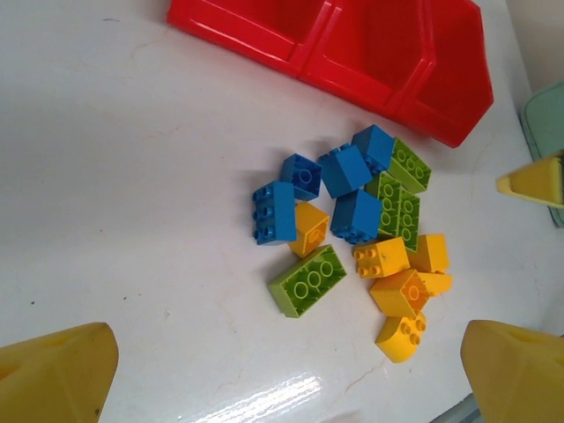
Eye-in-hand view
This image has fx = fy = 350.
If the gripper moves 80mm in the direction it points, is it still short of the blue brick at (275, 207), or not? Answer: yes
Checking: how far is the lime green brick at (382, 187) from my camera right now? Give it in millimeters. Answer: Its depth is about 353mm.
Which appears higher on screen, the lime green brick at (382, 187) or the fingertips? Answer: The lime green brick at (382, 187) is higher in the image.
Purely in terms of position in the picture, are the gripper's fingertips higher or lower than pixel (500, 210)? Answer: The gripper's fingertips are lower in the picture.
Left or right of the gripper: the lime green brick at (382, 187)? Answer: Hmm, right.
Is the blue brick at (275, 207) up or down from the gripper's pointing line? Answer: You'd move down.
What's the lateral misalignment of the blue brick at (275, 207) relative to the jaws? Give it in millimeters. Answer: Looks like 8mm left.
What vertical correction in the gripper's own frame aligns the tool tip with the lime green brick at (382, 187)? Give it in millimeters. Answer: You'd move 59mm down.
